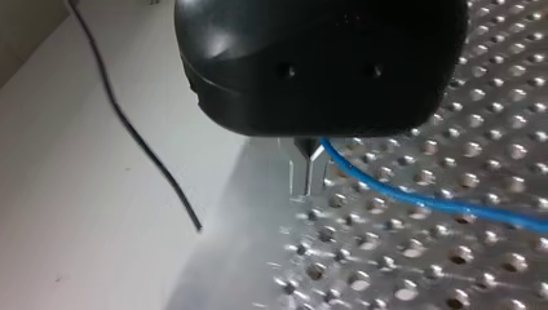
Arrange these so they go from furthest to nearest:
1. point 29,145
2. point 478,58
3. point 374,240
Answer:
point 29,145, point 478,58, point 374,240

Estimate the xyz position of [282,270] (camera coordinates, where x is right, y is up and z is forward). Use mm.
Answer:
(2, -50, 191)

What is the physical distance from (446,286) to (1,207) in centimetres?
154.2

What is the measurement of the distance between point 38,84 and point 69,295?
1232 millimetres

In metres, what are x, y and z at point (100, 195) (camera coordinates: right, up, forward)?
(-0.551, -0.088, 1.218)

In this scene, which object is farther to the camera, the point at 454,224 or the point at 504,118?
the point at 504,118

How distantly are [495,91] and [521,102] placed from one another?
0.015m

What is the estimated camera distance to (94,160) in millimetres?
1333

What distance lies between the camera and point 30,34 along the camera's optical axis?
213.6 centimetres

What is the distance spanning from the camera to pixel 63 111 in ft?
5.234

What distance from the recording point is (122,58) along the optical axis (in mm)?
1725

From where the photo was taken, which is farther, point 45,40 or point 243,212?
point 45,40

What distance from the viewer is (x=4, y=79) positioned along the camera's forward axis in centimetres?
200.6

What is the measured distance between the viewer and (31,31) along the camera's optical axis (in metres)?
2.146

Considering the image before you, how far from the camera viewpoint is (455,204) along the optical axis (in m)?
0.183

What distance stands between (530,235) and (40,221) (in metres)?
1.361

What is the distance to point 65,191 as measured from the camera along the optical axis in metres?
1.281

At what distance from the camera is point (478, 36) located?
0.251 m

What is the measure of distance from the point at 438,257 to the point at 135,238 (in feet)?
3.334

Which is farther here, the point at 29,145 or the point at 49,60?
the point at 49,60

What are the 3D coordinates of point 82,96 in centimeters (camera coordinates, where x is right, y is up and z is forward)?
(-81.2, 29.4, 163.1)

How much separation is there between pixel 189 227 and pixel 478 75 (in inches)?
35.55

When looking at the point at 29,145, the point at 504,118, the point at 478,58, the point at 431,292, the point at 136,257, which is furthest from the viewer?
the point at 29,145
